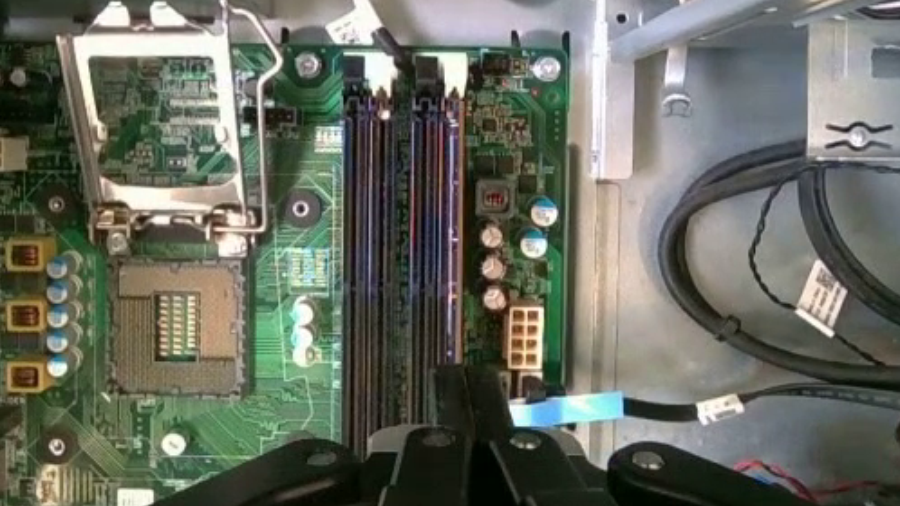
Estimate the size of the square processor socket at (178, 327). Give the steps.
Actual size: about 4.0 cm
Edges: (178, 262), (178, 393)
Size in pixels = 393 - 262 = 131 px
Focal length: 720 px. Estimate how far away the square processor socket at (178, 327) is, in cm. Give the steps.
Distance = focal length * actual size / size in pixels = 720 * 4.0 / 131 = 22.0 cm
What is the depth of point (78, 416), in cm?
21.8
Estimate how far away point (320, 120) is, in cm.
21.6
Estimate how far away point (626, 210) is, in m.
0.232
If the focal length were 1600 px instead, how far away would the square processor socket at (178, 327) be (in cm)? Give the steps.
Distance = focal length * actual size / size in pixels = 1600 * 4.0 / 131 = 48.9 cm
